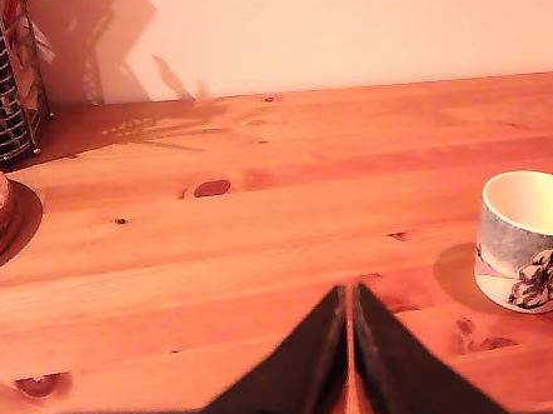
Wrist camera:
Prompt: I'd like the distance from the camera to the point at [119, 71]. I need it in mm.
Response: Somewhere near 692 mm.

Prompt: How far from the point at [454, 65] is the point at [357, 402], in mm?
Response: About 554 mm, straight-line.

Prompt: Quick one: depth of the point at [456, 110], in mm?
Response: Maybe 705 mm.

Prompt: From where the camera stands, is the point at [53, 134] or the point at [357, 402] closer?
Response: The point at [357, 402] is in front.

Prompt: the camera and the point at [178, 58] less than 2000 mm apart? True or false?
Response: True

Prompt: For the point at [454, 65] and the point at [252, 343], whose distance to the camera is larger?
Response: Looks like the point at [454, 65].

